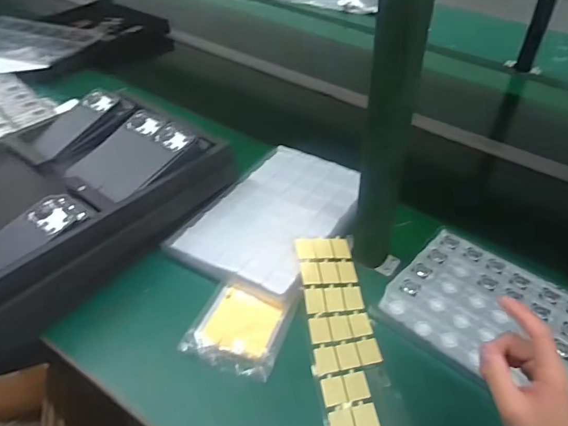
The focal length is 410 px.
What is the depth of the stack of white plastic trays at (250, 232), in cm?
68.7
